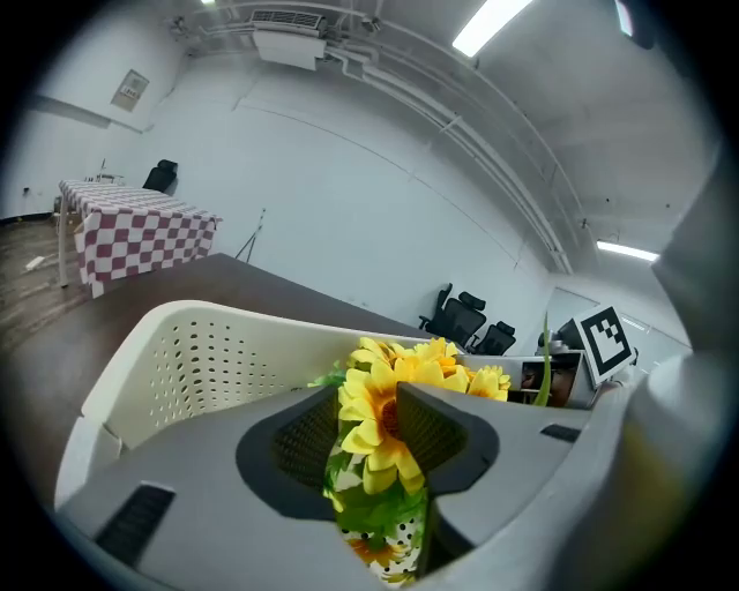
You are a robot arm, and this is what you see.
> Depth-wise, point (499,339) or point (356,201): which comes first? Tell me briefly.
Looking at point (499,339) and point (356,201), the camera sits closer to point (356,201).
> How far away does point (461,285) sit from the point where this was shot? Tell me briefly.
Measured from the camera, point (461,285) is 2.40 m away.
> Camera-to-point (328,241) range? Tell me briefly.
The z-distance from the camera to point (328,241) is 1.96 m.
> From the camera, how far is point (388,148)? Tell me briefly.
The camera is separated from point (388,148) by 1.71 m.
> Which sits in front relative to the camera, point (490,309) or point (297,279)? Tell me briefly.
Of point (490,309) and point (297,279), the shallower in depth is point (297,279).
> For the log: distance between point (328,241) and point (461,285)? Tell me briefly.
Measured in 3D, the distance from point (328,241) to point (461,285) is 1.96 m.
